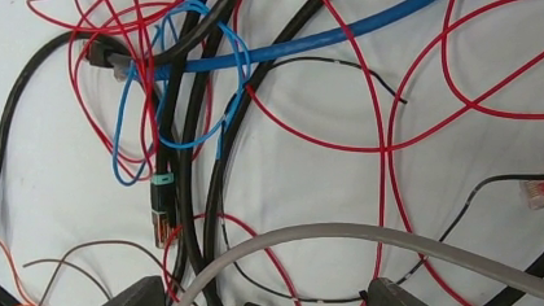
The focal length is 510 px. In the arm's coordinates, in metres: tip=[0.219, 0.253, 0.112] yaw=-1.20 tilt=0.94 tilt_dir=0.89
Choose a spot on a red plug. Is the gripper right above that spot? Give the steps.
Red plug: at (543, 193)
Going straight down, the gripper lands at: (383, 246)
Offset right in the picture ≈ 0.064 m
Offset up in the picture ≈ 0.026 m
Picture right, in the arm's axes = (cos(yaw), sin(yaw)) = (cos(-1.20), sin(-1.20)) = (0.362, -0.932)
Picture up, in the arm's axes = (-sin(yaw), cos(yaw)) = (0.932, 0.362)
Move = offset right × picture right + offset up × picture up = 0.064 × (0.362, -0.932) + 0.026 × (0.932, 0.362) = (0.047, -0.050) m
Target = tip + move = (0.219, 0.253) + (0.047, -0.050) = (0.266, 0.203) m
Length of the move = √(0.047² + (-0.050)²) = 0.069 m
Lined up (within 0.02 m)? 0.069 ≥ 0.02, so no
